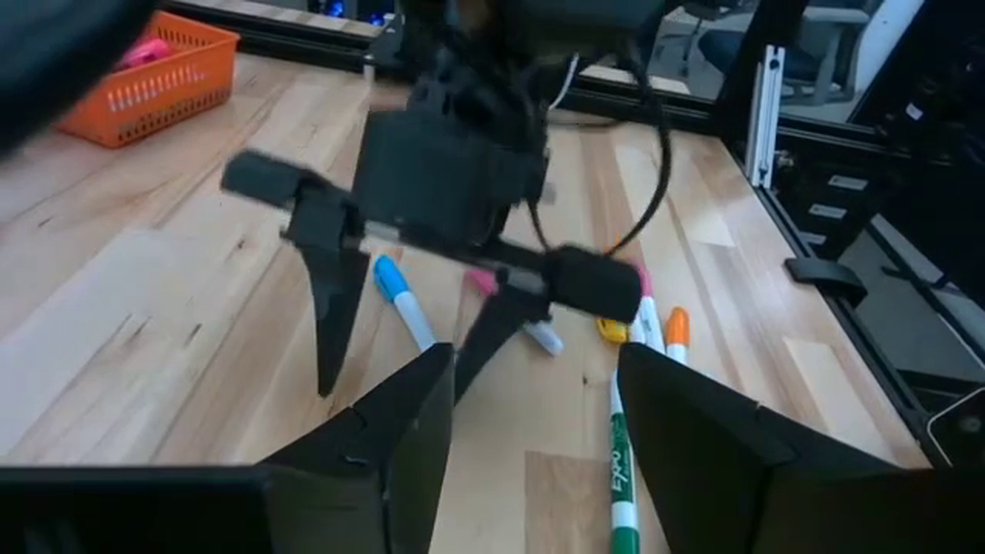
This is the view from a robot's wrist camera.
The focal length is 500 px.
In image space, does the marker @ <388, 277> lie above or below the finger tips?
The marker @ <388, 277> appears above the finger tips in the photo.
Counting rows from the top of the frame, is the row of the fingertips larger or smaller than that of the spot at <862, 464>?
The row number is smaller for the fingertips.
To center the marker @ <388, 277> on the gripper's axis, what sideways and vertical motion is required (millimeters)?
It's 76 mm left and 47 mm down.
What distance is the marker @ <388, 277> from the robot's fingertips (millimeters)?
Distance is 211 mm.
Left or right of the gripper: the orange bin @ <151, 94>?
Should be left.
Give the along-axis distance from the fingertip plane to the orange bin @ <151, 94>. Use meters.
About 0.32 m, forward only.
